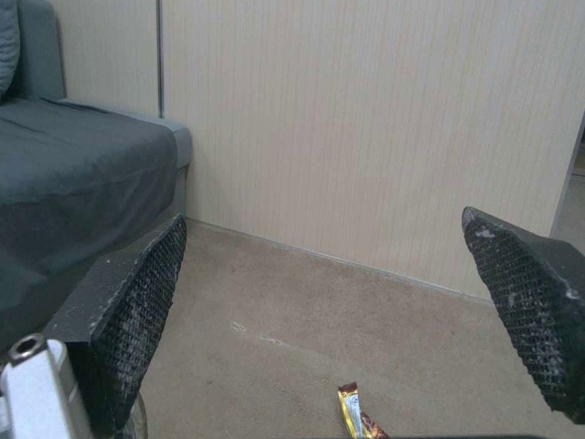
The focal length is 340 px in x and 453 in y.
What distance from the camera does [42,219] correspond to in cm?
69.8

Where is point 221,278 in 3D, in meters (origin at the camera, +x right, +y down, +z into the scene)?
(-0.217, 0.136, 1.032)

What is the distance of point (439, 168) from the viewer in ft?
3.378

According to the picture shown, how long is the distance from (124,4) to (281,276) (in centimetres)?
90.9

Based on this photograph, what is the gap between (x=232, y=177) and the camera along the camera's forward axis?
1.240 m

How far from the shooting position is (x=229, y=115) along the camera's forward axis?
46.38 inches

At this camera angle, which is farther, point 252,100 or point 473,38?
point 252,100

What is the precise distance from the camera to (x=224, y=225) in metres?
1.300

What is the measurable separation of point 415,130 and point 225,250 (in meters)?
0.690

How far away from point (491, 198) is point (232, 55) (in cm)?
89.3

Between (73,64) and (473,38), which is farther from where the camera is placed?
(73,64)

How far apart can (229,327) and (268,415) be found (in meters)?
0.244

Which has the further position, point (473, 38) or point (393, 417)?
point (473, 38)

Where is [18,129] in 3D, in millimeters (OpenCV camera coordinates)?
(-732, -180, 895)

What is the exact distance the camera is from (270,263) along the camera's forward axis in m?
1.135

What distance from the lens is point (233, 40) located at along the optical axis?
1106 millimetres

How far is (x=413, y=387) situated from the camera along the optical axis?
77.3 centimetres

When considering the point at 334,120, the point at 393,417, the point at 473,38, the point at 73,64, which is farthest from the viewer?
the point at 73,64

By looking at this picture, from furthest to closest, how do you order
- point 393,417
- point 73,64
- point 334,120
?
1. point 73,64
2. point 334,120
3. point 393,417

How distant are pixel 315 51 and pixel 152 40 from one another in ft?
1.936

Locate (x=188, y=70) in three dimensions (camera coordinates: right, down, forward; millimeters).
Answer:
(-367, -392, 1177)

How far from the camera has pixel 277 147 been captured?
45.70 inches

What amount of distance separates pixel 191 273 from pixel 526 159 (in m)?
1.024
